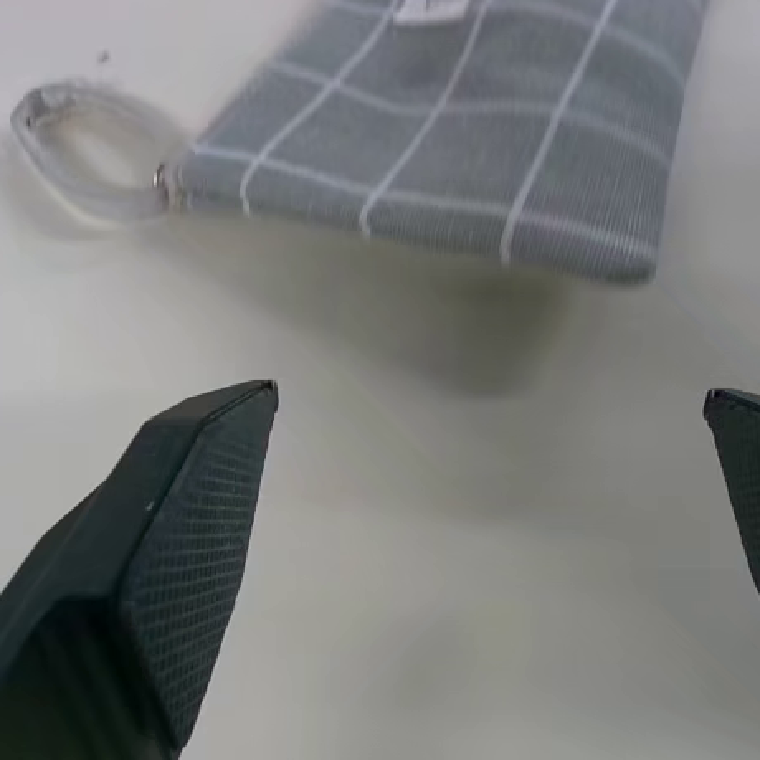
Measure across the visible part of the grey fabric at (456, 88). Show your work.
True span ≈ 12.7 cm
Opposite edges: (278, 57), (678, 127)
Apparent span = √((678 − 278)² + (127 − 57)²) = 406 px
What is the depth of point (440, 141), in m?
0.174
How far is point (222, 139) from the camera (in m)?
0.188
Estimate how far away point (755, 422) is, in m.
0.087
